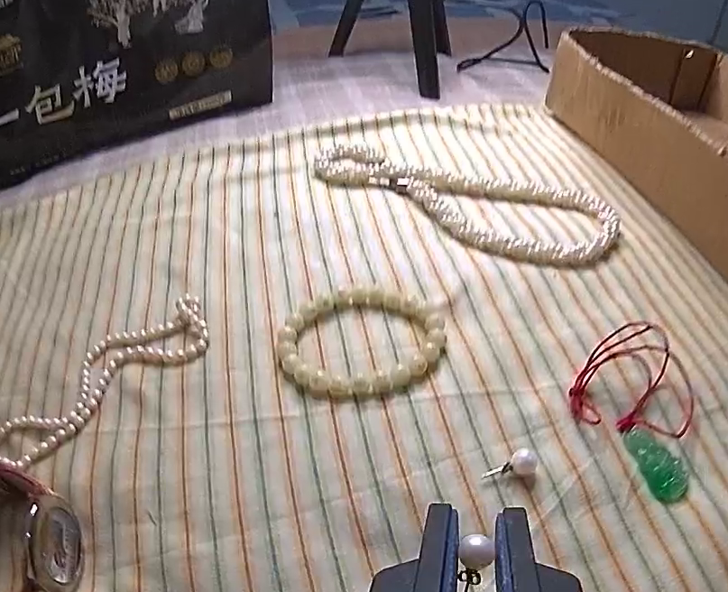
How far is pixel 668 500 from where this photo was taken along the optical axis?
160 mm

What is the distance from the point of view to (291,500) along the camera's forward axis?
0.562 ft

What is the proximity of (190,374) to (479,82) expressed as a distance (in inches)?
13.43

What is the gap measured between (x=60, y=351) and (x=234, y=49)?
0.248m

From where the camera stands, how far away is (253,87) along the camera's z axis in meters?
0.393

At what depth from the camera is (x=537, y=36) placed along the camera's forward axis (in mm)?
545

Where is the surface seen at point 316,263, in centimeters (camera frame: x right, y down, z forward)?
(-2.2, -1.5, 25.7)

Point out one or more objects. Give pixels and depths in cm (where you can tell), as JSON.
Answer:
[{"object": "green pendant", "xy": [661, 476], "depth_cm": 16.7}, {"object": "striped cloth", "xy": [199, 445], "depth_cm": 18.8}, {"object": "pearl stud earring", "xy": [474, 550]}]

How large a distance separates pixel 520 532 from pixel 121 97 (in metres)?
0.381

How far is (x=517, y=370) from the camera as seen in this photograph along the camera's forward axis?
20.6 cm

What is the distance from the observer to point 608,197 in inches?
11.63

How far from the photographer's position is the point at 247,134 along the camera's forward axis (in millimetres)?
364

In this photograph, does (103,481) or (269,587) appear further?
(103,481)

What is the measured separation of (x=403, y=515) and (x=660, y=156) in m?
0.231

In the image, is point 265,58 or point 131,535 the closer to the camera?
point 131,535

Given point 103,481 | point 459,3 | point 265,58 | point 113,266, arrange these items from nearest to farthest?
point 103,481, point 113,266, point 265,58, point 459,3

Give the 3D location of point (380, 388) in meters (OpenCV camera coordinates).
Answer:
(0.006, 0.033, 0.201)

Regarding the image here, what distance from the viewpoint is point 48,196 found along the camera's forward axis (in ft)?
1.027
